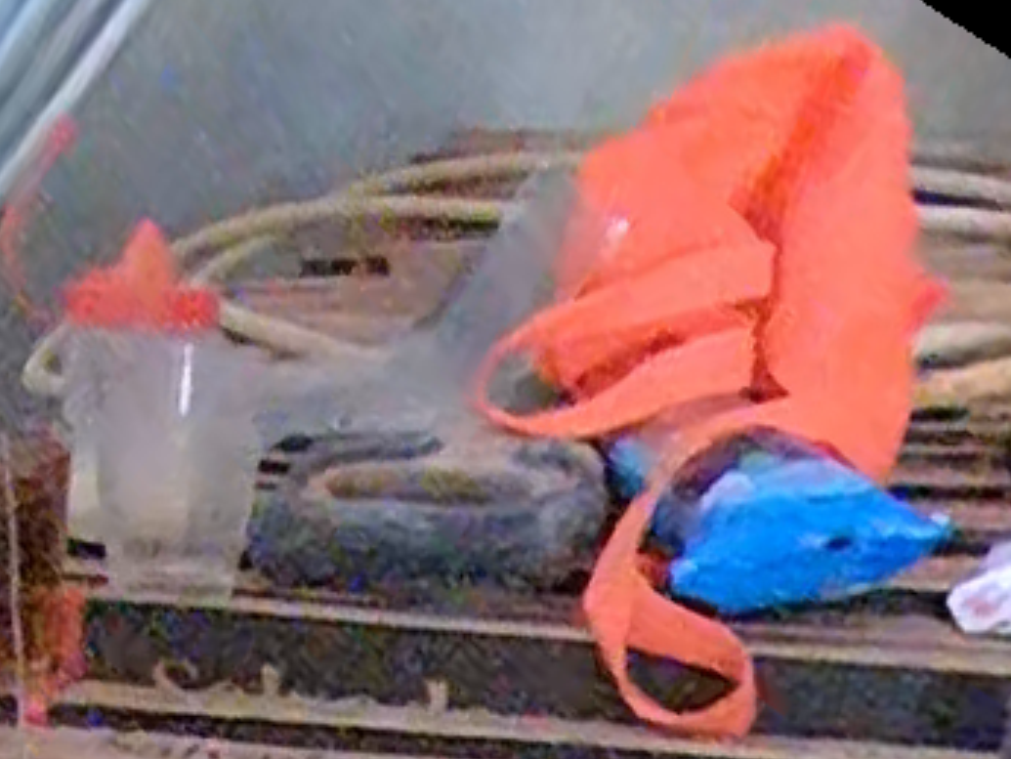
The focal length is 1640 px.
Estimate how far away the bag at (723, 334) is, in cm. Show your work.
Edges: (898, 70), (602, 666)
Physical span ≈ 24.7 cm
Span in the image = √((898 − 602)² + (666 − 70)²) = 665 px
Depth = focal length × physical span ÷ span in the image = 1640 × 24.7 ÷ 665 = 60.9 cm
